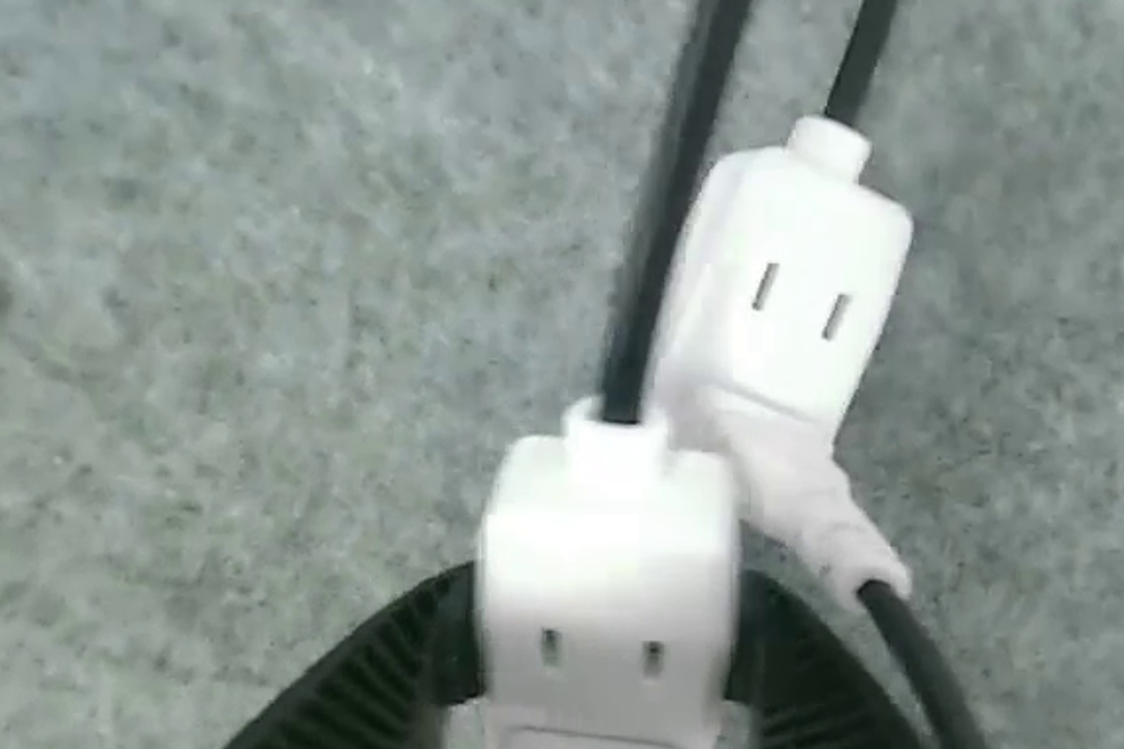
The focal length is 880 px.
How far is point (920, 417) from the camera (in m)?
0.159
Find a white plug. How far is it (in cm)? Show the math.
Position in the image: (786, 266)
Endpoints: (779, 539), (781, 148)
Apparent size = sqrt((781 - 779)**2 + (539 - 148)**2) = 391 px
Real size ~ 5.4 cm
Depth = focal length * real size / apparent size = 880 * 5.4 / 391 = 12.2 cm
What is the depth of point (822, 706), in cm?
9.7
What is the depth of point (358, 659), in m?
0.101
